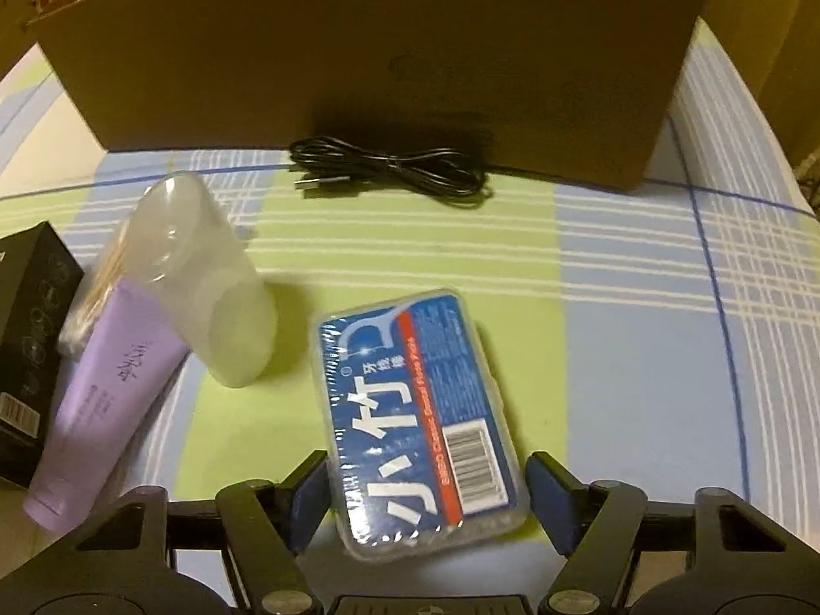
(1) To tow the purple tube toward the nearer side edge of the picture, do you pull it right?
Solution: No.
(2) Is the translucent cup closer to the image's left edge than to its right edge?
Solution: Yes.
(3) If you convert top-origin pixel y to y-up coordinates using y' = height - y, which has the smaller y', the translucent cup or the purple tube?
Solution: The purple tube.
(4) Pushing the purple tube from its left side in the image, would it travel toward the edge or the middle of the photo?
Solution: The middle.
